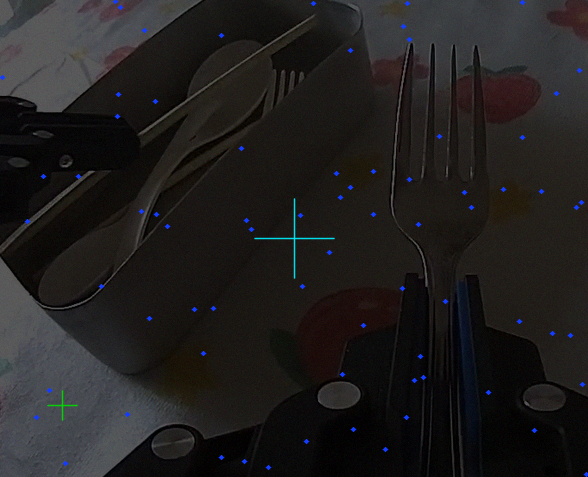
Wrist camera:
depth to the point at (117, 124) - 21.5 centimeters
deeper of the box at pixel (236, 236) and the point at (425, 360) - the box at pixel (236, 236)
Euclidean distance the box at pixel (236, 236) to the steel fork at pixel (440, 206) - 11.1 centimeters
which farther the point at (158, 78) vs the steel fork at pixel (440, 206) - the point at (158, 78)
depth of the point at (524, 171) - 23.1 centimeters
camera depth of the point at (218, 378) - 21.1 centimeters
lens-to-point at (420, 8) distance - 34.1 centimeters
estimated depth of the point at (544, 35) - 29.1 centimeters
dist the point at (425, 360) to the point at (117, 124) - 17.0 centimeters
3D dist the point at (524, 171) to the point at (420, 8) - 17.3 centimeters
